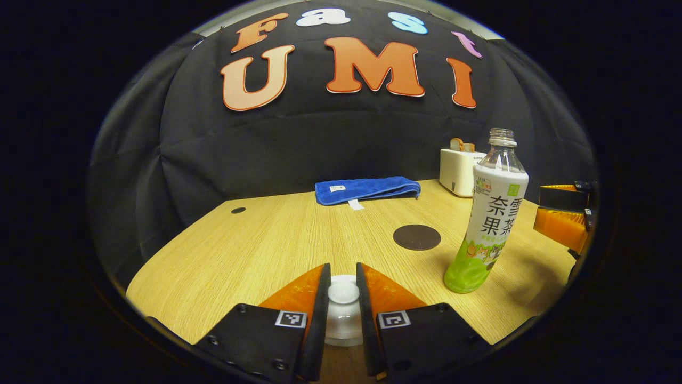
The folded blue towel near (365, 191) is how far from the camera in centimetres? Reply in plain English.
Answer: Relative to the camera, the folded blue towel near (365, 191) sits at a depth of 58.7 centimetres.
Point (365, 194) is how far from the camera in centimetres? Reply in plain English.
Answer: Relative to the camera, point (365, 194) sits at a depth of 56.9 centimetres.
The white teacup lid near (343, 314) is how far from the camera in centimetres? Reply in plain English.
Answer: Relative to the camera, the white teacup lid near (343, 314) sits at a depth of 9.0 centimetres.
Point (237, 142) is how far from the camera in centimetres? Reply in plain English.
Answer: Relative to the camera, point (237, 142) sits at a depth of 54.9 centimetres.
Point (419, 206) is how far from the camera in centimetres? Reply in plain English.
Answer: Relative to the camera, point (419, 206) sits at a depth of 46.6 centimetres.
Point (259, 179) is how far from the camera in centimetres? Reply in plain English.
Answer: Relative to the camera, point (259, 179) sits at a depth of 64.1 centimetres.
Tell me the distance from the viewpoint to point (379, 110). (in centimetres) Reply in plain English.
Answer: From the viewpoint of this photo, point (379, 110) is 53.1 centimetres away.
